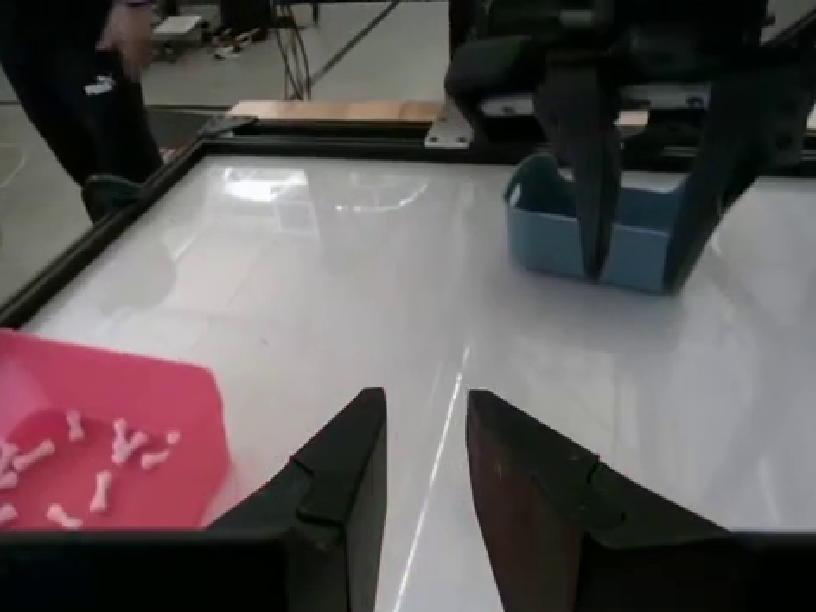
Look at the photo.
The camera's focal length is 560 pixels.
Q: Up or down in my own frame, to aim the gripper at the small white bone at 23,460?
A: down
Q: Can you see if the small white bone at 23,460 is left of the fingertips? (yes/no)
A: Yes
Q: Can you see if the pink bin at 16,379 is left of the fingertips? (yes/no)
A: Yes
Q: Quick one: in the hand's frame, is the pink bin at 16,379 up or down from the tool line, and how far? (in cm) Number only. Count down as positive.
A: 11.3
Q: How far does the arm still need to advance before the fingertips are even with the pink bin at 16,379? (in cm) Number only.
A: 24.1
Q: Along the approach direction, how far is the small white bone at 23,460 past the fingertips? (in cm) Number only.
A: 20.2
